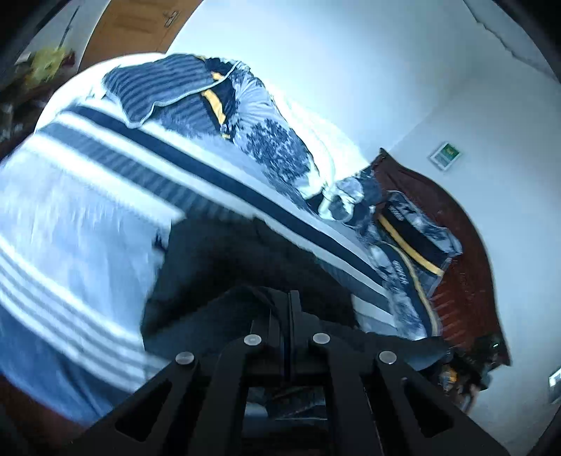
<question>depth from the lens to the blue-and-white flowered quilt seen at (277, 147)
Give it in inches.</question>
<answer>Roughly 34.0 inches from the viewpoint.</answer>
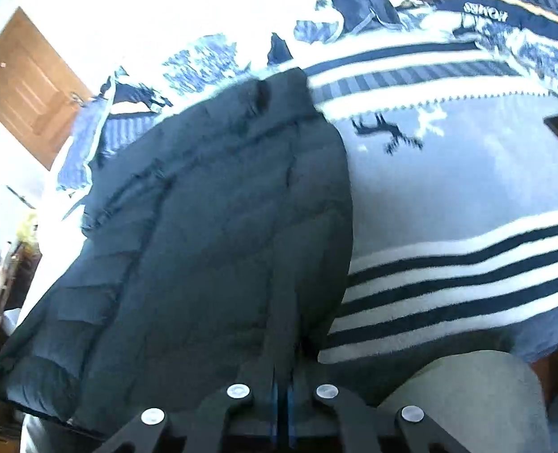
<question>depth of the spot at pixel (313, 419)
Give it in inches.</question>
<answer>Roughly 2.5 inches from the viewpoint.</answer>
